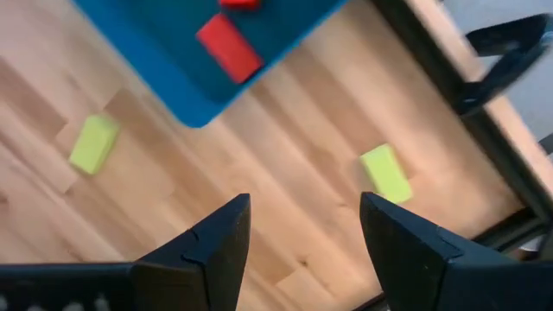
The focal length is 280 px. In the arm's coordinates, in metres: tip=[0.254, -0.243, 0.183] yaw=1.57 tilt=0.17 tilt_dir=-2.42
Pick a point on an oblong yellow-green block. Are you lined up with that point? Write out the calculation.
Oblong yellow-green block: pixel (378, 160)
Spot straight below the gripper: (312, 133)
Gap right in the image ≈ 0.067 m
Gap up in the image ≈ -0.025 m
Image right, in the arm's axes = (cos(yaw), sin(yaw)) = (cos(1.57), sin(1.57)) = (0.001, 1.000)
Image up, in the arm's axes = (-sin(yaw), cos(yaw)) = (-1.000, 0.001)
Move = gap right × image right + gap up × image up = 0.067 × (0.001, 1.000) + (-0.025) × (-1.000, 0.001) = (0.025, 0.067) m
Goal = tip + move = (0.254, -0.243) + (0.025, 0.067) = (0.279, -0.176) m
Length of the move = √(0.025² + 0.067²) = 0.072 m
Lined up (within 0.02 m)? 0.072 ≥ 0.02, so no
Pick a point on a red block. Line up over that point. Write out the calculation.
Red block: pixel (219, 37)
Spot straight below the gripper: (312, 133)
Gap right in the image ≈ -0.089 m
Gap up in the image ≈ 0.092 m
Image right, in the arm's axes = (cos(yaw), sin(yaw)) = (cos(1.57), sin(1.57)) = (0.001, 1.000)
Image up, in the arm's axes = (-sin(yaw), cos(yaw)) = (-1.000, 0.001)
Move = gap right × image right + gap up × image up = -0.089 × (0.001, 1.000) + 0.092 × (-1.000, 0.001) = (-0.092, -0.089) m
Goal = tip + move = (0.254, -0.243) + (-0.092, -0.089) = (0.162, -0.332) m
Length of the move = √((-0.092)² + (-0.089)²) = 0.128 m
Lined up before moving (within 0.02 m)? 0.128 ≥ 0.02, so no
